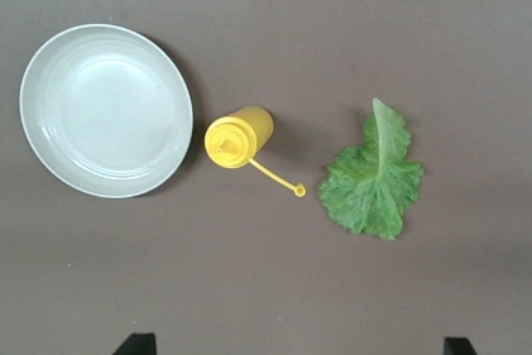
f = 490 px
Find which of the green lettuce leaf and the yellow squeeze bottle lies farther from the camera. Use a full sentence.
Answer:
Of the green lettuce leaf and the yellow squeeze bottle, the one farther from the camera is the green lettuce leaf.
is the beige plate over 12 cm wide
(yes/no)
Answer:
yes
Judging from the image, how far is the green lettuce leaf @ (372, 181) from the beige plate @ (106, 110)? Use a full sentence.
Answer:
The segment joining the green lettuce leaf and the beige plate has a length of 32.3 cm.
